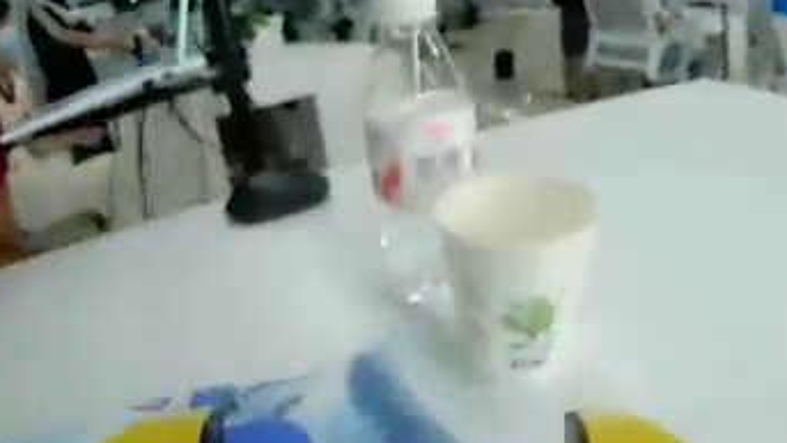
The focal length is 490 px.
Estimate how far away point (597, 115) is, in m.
0.605
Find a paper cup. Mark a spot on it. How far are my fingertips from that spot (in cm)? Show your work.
Where the fingertips would meet: at (432, 403), depth ≈ 12.8 cm
Paper cup: at (526, 212), depth ≈ 20.9 cm
Forward = object depth - fingertip depth = 20.9 - 12.8 = 8.1 cm
Right of the fingertips ≈ 4.8 cm
Down from the fingertips ≈ -5.2 cm
Distance = √(forward² + right² + down²) = √(8.1² + 4.8² + (-5.2)²) = 10.8 cm
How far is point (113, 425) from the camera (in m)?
0.200
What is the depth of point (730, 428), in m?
0.150
